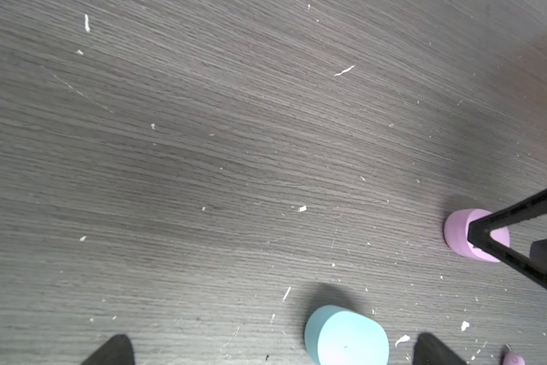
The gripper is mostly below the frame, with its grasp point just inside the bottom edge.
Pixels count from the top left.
How far sideways must you move the gripper to be aligned with the closed blue case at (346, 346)?

5.1 centimetres right

if the hand moves 9 centimetres straight ahead, does it still fall short of the closed blue case

no

